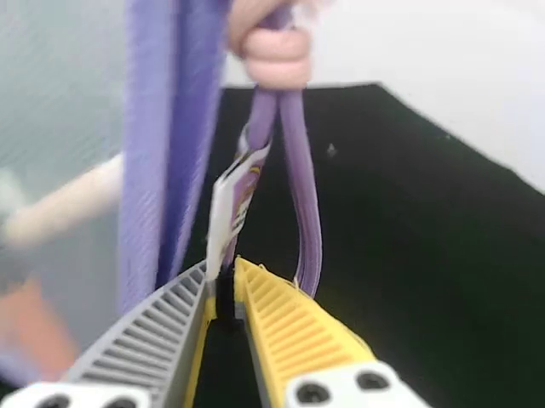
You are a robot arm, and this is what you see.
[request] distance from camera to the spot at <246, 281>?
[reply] About 120 millimeters.
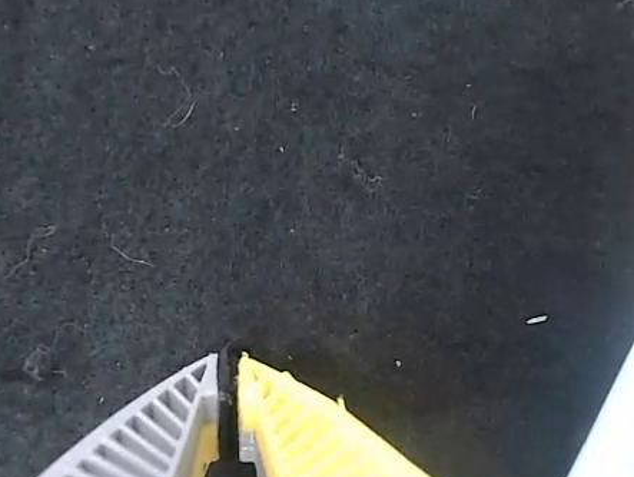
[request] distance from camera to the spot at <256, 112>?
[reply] About 150 millimeters.
